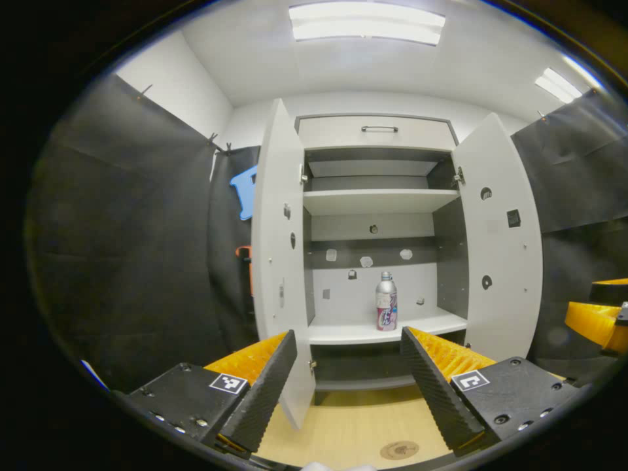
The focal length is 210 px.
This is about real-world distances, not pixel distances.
distance from point [437, 101] to point [356, 89] is roughly 843 millimeters
Checking point [356, 89] against point [190, 186], the one with less depth is point [190, 186].
The range from the camera to point [437, 101] is 1437 millimeters.
From the camera's viewpoint, the farther of point [324, 375] and point [285, 190] is point [324, 375].
Of point [409, 159] and point [315, 304], the shallower in depth is point [409, 159].
The straight-line distance between point [324, 375] and point [285, 190] is 615 millimeters.
